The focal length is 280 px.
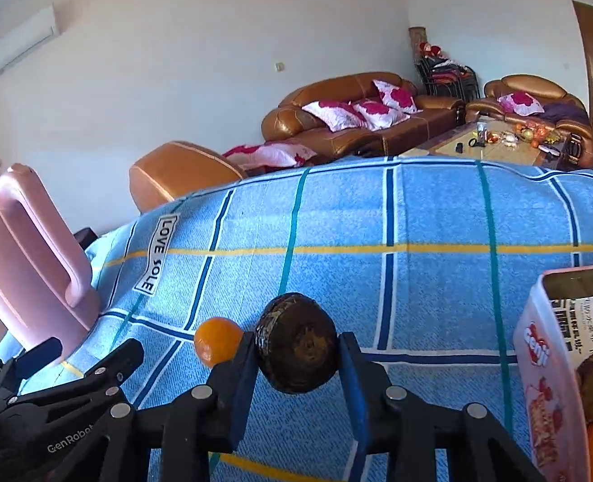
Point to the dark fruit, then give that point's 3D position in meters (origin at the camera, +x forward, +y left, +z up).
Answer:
(297,349), at (0.101, 0.000, -0.042)

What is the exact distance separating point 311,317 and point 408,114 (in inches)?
106.20

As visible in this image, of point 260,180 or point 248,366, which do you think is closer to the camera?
point 248,366

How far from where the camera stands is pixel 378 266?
7.40 inches

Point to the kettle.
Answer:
(22, 264)

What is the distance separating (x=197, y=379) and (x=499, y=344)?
0.201 meters

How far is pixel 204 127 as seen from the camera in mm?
2020

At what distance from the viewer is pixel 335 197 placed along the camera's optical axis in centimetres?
22.4

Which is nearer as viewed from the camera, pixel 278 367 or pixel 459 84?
pixel 278 367

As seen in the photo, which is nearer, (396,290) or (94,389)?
(94,389)

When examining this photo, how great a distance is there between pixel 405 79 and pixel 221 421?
4048 millimetres

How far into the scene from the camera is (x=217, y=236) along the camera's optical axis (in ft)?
0.831

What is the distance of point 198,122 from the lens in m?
1.978

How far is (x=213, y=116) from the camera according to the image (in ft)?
6.667

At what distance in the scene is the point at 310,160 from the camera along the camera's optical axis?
56.13 inches

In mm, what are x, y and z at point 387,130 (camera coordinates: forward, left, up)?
(1935, -693, 865)

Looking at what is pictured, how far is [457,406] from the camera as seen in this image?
10.6cm

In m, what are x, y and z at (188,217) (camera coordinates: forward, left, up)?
(0.278, 0.114, 0.027)

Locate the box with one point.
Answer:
(550, 363)

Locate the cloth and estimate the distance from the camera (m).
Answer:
(428, 227), 0.184 m

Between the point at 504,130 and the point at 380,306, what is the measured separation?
188.7 centimetres
